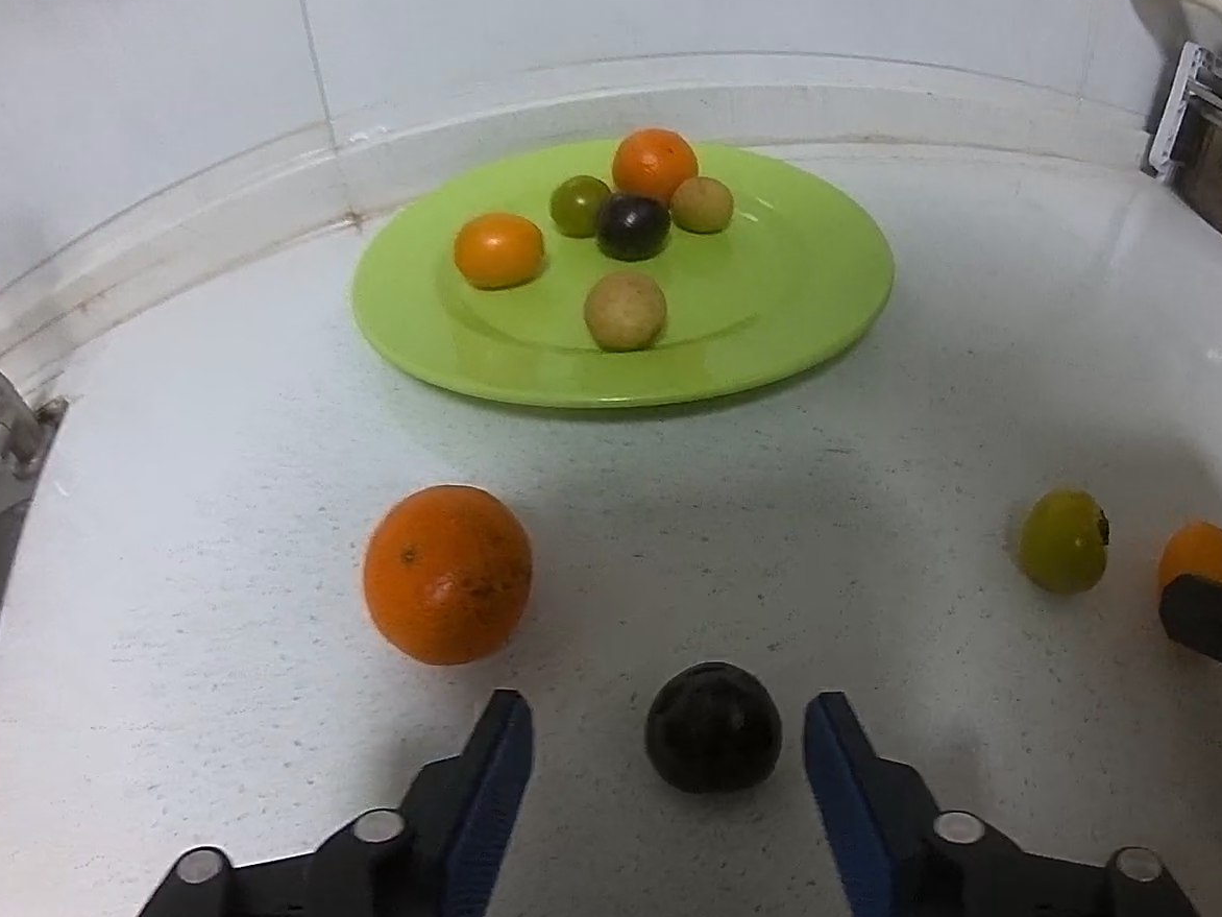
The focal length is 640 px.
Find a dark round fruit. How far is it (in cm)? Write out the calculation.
Pixel: (713, 728)
Opposite edges: (643, 731), (781, 724)
Apparent size = sqrt((781 - 643)**2 + (731 - 724)**2) = 138 px
True size ~ 2.7 cm
Depth = focal length * true size / apparent size = 640 * 2.7 / 138 = 12.5 cm
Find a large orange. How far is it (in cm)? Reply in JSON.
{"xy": [447, 572], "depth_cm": 12.7}
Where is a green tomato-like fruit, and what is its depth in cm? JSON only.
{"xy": [1062, 540], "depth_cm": 14.5}
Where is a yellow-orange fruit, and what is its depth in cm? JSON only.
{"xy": [1198, 556], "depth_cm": 13.6}
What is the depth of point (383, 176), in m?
0.28
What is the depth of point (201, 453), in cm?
19.2
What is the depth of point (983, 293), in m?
0.25
